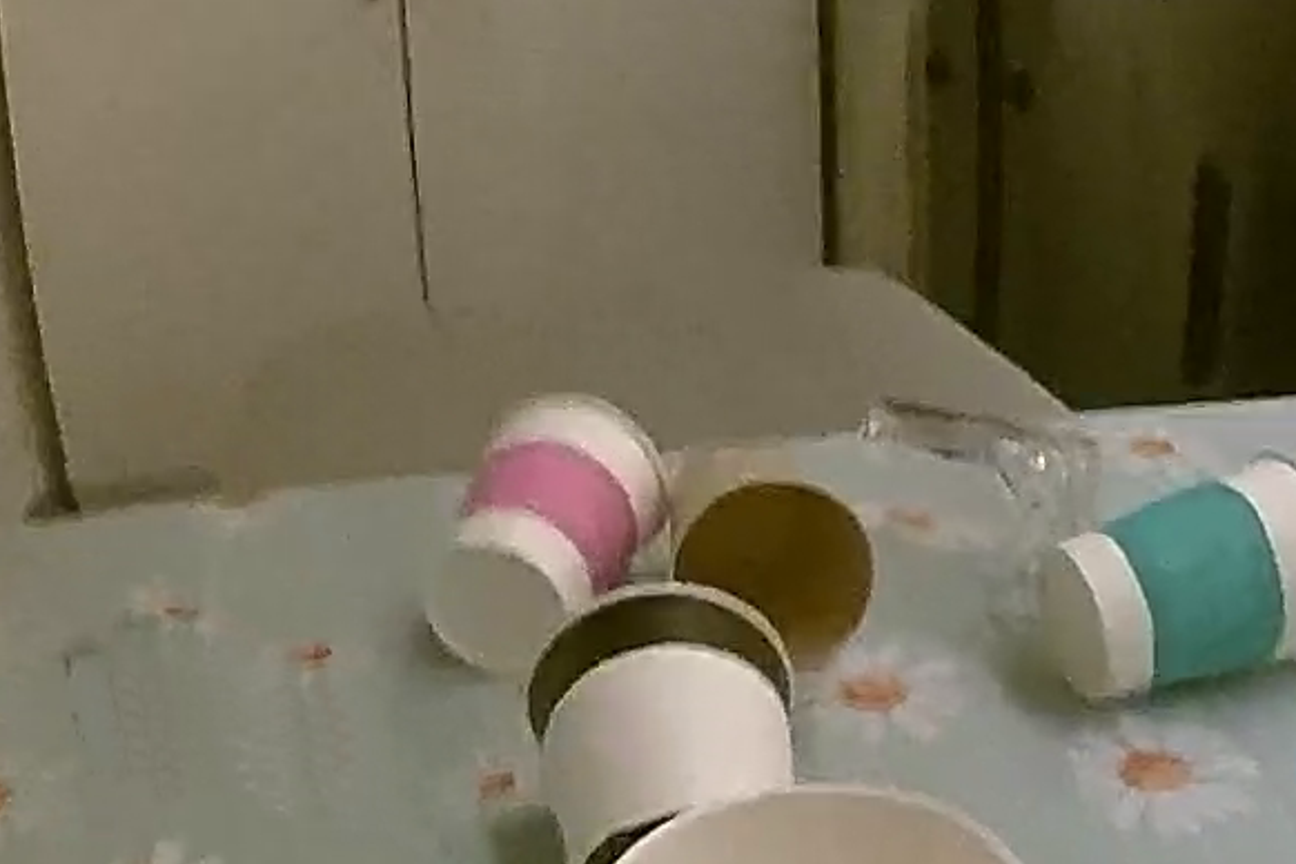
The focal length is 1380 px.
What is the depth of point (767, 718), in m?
0.353
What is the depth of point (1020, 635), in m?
0.492
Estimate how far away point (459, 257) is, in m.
1.616
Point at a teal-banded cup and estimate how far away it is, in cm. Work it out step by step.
Pixel: (1221, 575)
Endpoints: (1176, 494), (1214, 677)
Size in the image = √((1214 − 1176)² + (677 − 494)²) = 187 px
Physical size ≈ 6.1 cm
Distance = focal length × physical size / size in the image = 1380 × 6.1 / 187 = 45.0 cm
